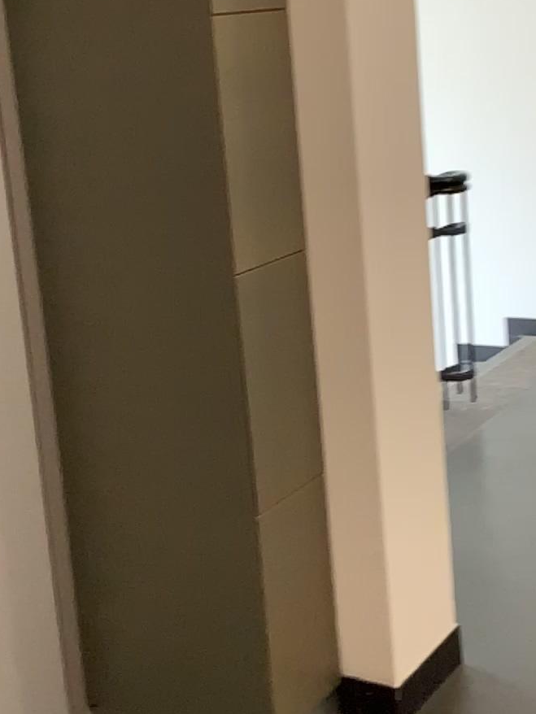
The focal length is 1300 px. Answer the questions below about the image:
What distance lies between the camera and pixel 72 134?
265 centimetres

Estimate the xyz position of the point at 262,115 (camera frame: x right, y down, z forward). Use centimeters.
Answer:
(-1, -47, 253)

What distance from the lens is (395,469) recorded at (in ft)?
9.46

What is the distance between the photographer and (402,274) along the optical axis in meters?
2.78

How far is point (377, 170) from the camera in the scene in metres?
2.72

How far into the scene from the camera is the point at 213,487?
2.71m

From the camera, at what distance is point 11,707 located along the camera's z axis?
283 centimetres

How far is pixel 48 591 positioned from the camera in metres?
2.90

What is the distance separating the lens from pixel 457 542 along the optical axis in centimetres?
382

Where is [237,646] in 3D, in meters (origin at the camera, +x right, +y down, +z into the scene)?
(-0.06, 0.60, 2.77)

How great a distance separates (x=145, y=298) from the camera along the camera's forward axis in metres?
2.67
